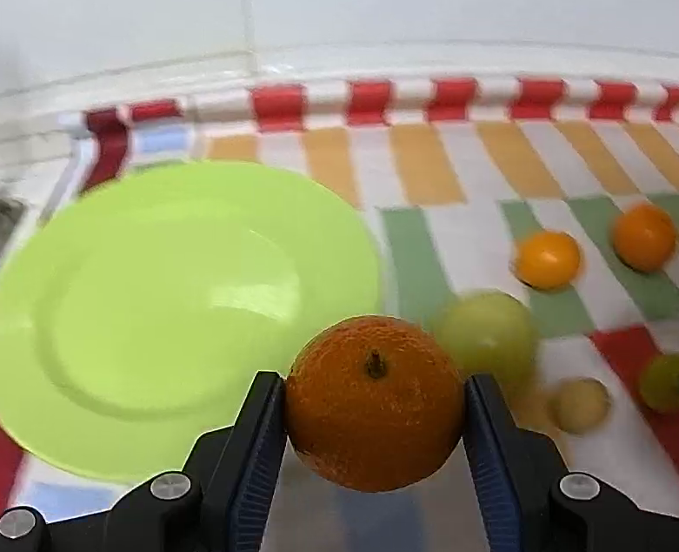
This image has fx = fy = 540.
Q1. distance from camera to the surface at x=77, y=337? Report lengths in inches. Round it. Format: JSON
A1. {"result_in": 10}

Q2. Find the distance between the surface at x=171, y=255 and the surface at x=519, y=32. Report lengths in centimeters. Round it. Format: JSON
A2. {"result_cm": 32}

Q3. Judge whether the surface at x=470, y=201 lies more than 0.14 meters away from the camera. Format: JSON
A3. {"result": true}

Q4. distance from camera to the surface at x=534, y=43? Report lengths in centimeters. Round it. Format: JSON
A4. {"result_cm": 39}

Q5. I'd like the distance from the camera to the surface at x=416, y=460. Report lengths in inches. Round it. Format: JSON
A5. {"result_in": 4}

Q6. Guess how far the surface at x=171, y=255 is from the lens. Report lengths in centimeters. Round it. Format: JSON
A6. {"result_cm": 30}

